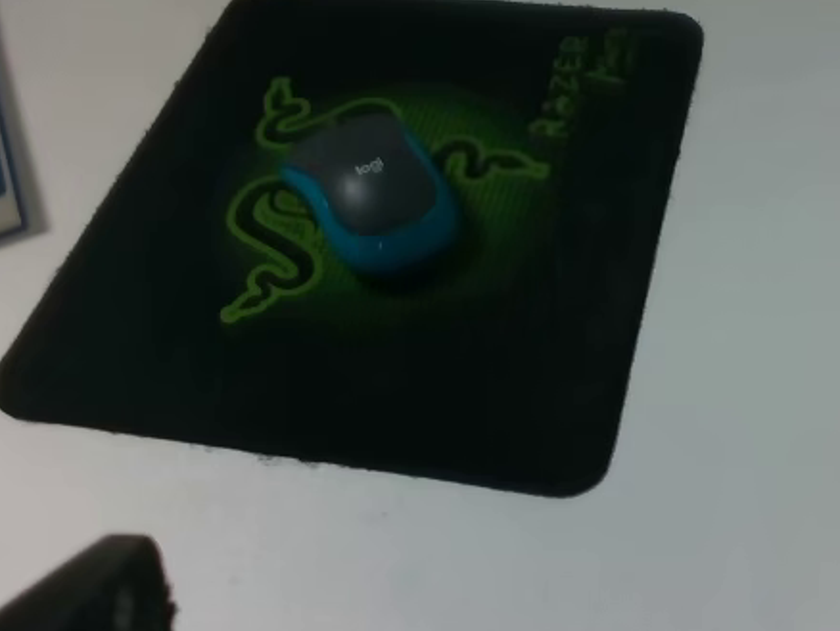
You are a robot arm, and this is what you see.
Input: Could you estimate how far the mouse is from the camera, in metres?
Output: ~0.464 metres
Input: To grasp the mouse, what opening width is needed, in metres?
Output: ~0.054 metres
